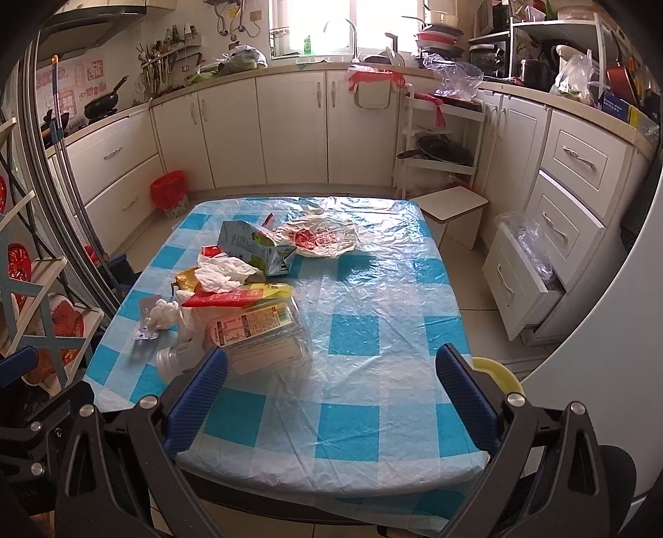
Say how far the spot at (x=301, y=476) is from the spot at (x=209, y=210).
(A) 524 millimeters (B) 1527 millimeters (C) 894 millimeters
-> (A)
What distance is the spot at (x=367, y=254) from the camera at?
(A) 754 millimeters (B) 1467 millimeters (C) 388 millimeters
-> (C)
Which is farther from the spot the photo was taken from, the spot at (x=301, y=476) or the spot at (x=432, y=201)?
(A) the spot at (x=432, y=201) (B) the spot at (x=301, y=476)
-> (A)
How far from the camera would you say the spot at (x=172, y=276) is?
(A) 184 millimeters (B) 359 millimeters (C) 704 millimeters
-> (B)
